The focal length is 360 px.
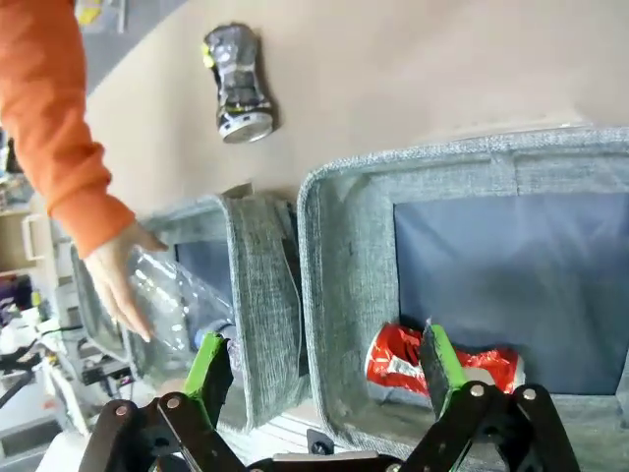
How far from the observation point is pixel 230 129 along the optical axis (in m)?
0.332

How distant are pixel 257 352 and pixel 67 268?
6.451 feet

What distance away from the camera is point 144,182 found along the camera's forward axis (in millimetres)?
546

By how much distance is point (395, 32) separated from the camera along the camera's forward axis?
0.880 ft

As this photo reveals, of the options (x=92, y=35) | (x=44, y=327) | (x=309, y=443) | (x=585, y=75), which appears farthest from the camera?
(x=92, y=35)

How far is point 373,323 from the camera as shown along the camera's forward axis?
30.9 cm

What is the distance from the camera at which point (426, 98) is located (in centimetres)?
26.6

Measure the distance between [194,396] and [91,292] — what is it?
74.1 cm

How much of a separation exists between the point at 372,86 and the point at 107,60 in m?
2.878

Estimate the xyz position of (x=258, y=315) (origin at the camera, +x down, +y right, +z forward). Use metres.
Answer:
(0.060, -0.047, 0.291)

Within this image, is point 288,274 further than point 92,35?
No

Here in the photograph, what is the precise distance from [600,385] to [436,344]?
8.08 inches

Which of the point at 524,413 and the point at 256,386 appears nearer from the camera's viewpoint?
the point at 524,413

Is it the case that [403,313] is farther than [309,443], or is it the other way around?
[309,443]

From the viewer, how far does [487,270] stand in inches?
9.92

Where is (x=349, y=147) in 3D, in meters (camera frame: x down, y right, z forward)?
(-0.088, 0.031, 0.315)

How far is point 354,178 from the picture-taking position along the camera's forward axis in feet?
0.895

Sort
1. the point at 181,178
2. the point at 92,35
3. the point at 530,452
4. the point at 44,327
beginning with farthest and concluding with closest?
the point at 92,35 > the point at 44,327 > the point at 181,178 > the point at 530,452

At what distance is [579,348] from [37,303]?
2.629 meters

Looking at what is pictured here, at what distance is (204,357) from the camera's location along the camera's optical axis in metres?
0.128

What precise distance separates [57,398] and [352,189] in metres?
2.769

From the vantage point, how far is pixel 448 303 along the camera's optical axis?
0.274 meters

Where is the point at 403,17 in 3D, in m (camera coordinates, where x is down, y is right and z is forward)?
(-0.196, 0.077, 0.260)
